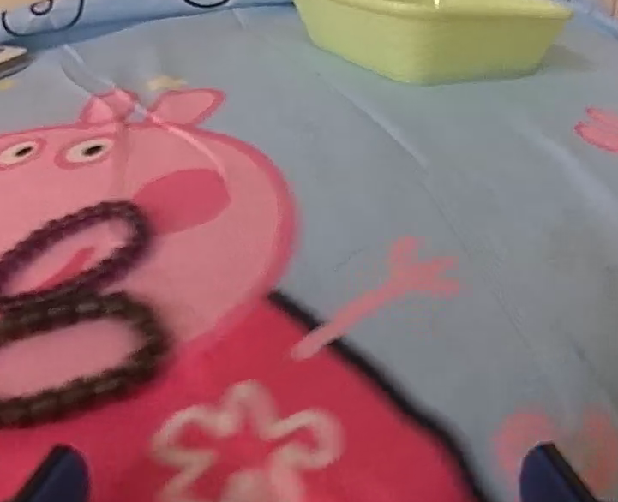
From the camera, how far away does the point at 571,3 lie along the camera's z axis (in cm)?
55.7

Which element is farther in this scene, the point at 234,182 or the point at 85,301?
the point at 234,182

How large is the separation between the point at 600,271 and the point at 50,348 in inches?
7.62

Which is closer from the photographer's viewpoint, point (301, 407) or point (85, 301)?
point (301, 407)

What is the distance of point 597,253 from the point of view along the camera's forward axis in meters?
0.188

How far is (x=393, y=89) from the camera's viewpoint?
0.305 meters

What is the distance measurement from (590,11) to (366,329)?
61.6 cm

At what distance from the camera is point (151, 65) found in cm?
34.4

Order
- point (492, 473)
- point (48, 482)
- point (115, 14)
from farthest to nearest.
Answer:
point (115, 14) → point (492, 473) → point (48, 482)

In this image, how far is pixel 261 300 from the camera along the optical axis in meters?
0.162

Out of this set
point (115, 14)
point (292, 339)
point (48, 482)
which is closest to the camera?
point (48, 482)

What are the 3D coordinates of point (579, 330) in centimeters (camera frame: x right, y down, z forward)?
(8.9, 2.4, 15.6)

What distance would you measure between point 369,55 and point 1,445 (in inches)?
11.69

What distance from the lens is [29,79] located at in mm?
346

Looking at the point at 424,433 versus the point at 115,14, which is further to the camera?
the point at 115,14

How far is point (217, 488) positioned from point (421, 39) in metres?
0.264

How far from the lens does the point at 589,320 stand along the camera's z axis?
159 millimetres

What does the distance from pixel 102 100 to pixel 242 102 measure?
0.088 m

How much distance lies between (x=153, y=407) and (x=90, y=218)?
0.095 m

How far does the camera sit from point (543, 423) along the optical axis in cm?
12.8

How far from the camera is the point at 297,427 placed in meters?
0.127

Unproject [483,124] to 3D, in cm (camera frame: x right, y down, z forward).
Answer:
(9.4, -7.0, 27.2)

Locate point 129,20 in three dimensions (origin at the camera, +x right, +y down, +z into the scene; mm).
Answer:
(-164, -219, 442)
